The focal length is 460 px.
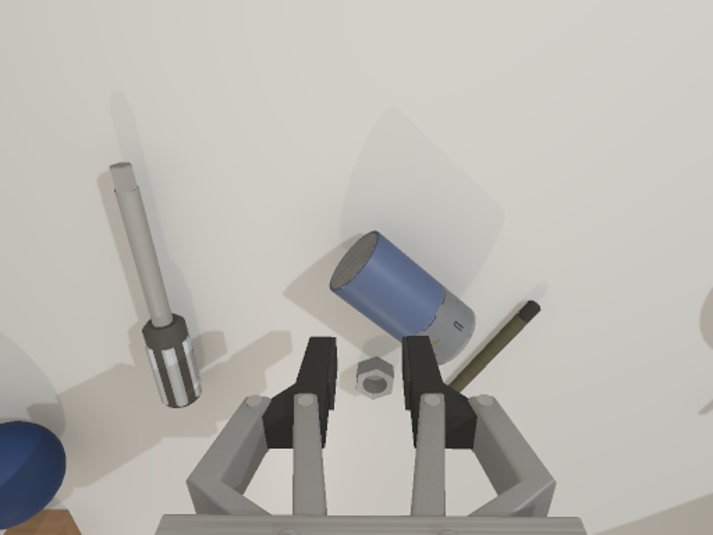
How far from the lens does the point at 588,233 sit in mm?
211

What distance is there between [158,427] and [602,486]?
0.283m

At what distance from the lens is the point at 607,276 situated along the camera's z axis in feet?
0.729

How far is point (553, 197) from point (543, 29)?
0.067 m

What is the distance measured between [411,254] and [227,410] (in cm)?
14.7

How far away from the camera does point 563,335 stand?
0.240 m

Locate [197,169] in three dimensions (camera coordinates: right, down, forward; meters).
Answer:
(-0.069, -0.043, 0.201)

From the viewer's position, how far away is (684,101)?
0.182 metres

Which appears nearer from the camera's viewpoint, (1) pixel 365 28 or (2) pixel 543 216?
(1) pixel 365 28

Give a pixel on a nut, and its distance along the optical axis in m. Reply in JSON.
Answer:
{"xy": [379, 385], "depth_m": 0.255}

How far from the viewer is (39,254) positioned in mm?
225

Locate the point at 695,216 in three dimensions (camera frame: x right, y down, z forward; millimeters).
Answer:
(150, -23, 206)

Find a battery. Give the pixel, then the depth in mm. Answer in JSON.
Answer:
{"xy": [401, 297], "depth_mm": 194}

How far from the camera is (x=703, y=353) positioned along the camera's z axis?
244 millimetres

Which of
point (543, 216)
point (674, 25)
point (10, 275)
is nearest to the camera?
point (674, 25)

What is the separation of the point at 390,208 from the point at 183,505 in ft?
0.849

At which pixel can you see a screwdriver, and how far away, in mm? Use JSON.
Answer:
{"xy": [162, 325], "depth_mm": 225}

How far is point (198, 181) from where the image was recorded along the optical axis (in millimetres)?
204

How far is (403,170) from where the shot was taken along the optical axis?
19.9 centimetres

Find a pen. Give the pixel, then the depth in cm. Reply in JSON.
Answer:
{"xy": [496, 346], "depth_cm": 23.6}

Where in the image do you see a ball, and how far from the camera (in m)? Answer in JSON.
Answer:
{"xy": [28, 470], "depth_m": 0.248}

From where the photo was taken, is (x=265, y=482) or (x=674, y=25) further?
(x=265, y=482)
